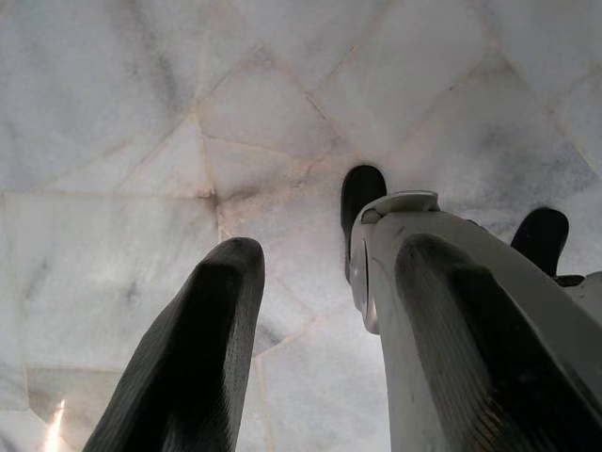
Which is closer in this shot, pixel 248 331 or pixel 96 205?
pixel 248 331

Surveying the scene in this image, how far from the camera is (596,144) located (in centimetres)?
59.4

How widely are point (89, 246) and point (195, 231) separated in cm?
19.1

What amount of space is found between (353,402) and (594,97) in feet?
2.075

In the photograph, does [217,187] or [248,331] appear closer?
[248,331]

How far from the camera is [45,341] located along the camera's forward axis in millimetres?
706

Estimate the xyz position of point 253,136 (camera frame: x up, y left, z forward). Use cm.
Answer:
(14.6, 7.6, 61.7)

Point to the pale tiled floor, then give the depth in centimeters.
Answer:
(121,121), 62.7 centimeters

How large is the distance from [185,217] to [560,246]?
61.3 centimetres

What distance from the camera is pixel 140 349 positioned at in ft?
0.216

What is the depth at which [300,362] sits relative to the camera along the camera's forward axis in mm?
668

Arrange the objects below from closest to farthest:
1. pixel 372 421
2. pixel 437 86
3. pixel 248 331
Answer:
pixel 248 331 → pixel 437 86 → pixel 372 421

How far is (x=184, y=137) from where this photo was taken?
62.4cm

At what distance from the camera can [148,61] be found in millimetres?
609

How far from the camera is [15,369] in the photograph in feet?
2.366

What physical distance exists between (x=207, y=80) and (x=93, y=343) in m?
0.510

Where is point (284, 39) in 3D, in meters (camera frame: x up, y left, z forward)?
(0.291, 0.024, 0.591)

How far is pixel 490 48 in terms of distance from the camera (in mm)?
579
